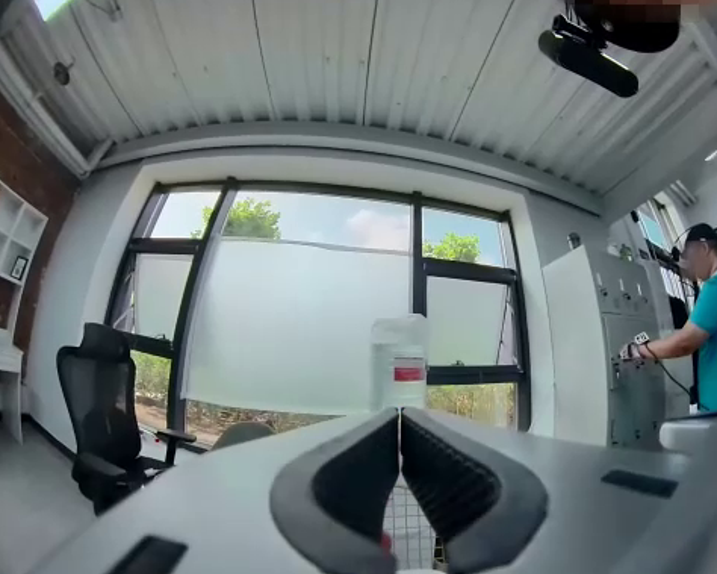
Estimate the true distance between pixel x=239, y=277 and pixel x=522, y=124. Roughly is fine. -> The distance is about 244 centimetres.
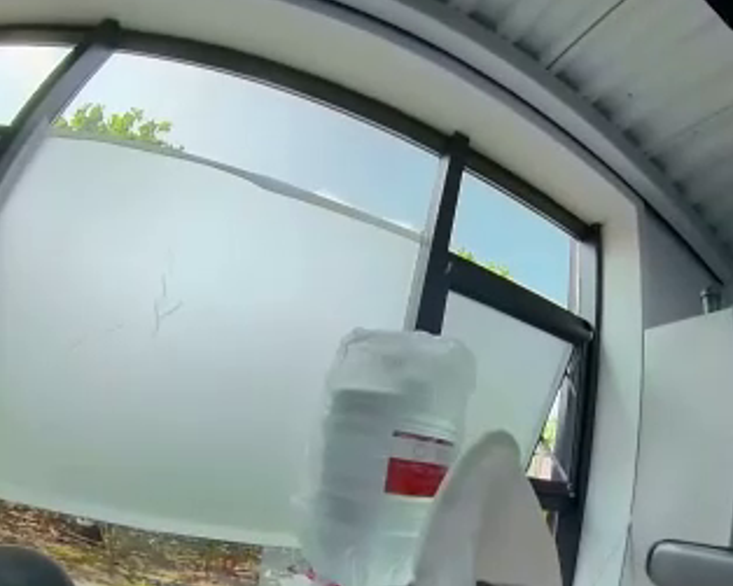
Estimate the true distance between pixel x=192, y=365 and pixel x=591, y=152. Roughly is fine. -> The distance is about 186 centimetres.
